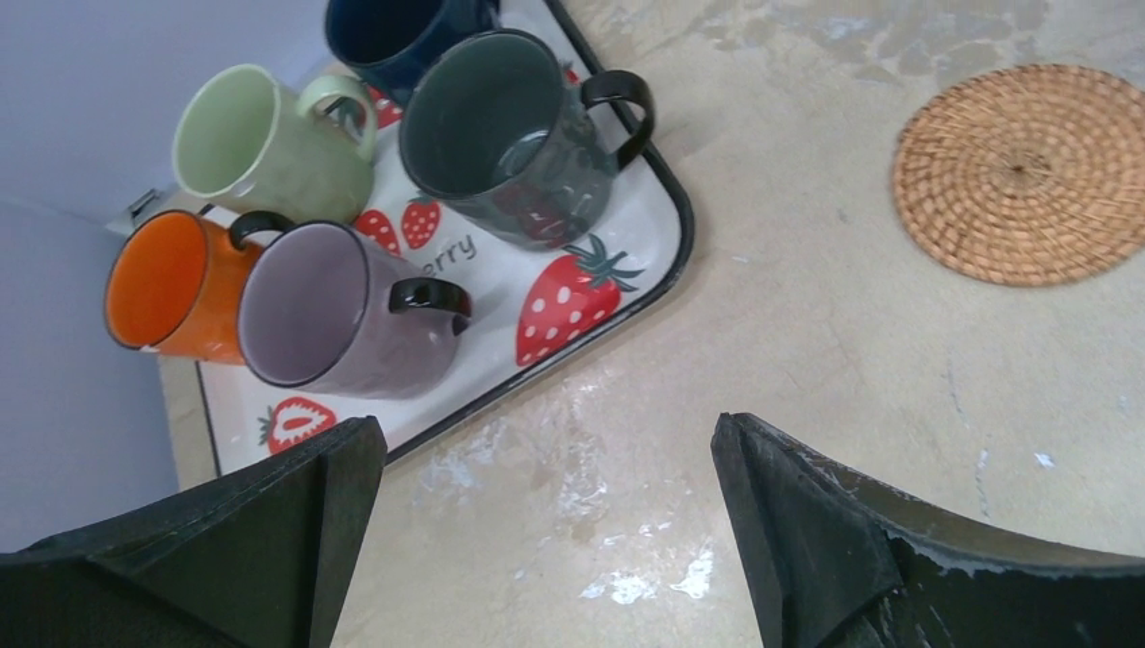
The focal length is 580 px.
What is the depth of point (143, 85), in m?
0.455
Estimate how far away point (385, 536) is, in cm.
34.9
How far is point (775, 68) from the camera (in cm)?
32.0
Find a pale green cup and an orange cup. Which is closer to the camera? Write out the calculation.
Pale green cup: pixel (263, 155), depth ≈ 32.7 cm
Orange cup: pixel (177, 280), depth ≈ 36.7 cm
Compare the depths: 32.7 < 36.7
Closer to the camera: pale green cup
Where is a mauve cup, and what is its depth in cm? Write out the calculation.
Pixel: (323, 336)
Opposite edges: (243, 294), (461, 330)
Span in pixels = √((461 − 243)² + (330 − 294)²) = 221 px
Actual span ≈ 11.6 cm
Distance from the camera = focal length × actual span ÷ span in pixels = 580 × 11.6 ÷ 221 = 30.4 cm
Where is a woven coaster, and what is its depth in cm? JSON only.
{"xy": [1020, 161], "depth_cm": 26.1}
